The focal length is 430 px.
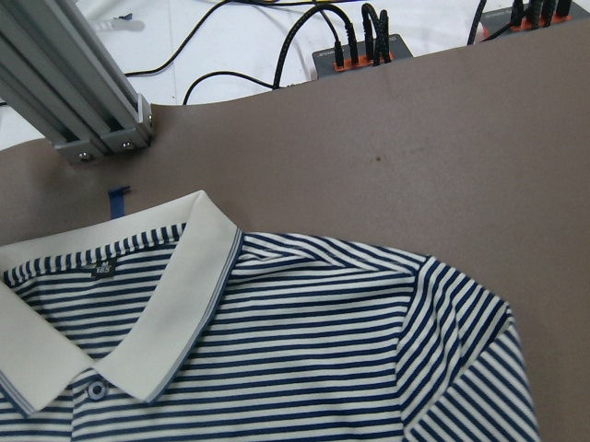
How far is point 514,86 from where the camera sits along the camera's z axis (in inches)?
11.87

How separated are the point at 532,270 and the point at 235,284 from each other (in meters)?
0.178

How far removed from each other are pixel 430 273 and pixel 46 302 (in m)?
0.240

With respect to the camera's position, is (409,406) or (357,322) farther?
(357,322)

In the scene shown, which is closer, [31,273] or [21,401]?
[21,401]

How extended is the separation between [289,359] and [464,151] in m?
0.177

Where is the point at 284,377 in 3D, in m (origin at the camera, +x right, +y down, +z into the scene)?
(-0.007, 0.089, 0.242)

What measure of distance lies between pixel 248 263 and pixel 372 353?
9.0 centimetres

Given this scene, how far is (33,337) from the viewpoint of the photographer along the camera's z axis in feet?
0.849

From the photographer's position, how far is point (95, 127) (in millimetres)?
284

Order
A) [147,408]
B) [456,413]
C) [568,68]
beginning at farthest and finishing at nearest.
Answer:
1. [568,68]
2. [147,408]
3. [456,413]

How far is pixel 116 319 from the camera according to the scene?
10.46 inches

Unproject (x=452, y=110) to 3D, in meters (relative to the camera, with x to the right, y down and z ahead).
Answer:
(0.110, -0.076, 0.300)

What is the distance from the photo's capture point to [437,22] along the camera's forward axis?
0.465 meters

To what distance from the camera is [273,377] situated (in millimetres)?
242

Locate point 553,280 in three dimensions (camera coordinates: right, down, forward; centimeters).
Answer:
(15.0, 3.5, 24.8)

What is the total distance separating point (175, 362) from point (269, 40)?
37.7 centimetres

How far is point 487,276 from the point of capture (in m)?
0.253

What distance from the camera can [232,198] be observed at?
29.3cm

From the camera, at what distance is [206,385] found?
0.803ft

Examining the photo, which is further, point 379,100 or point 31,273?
point 379,100

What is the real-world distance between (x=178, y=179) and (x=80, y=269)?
87 mm

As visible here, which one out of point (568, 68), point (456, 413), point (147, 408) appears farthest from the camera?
point (568, 68)
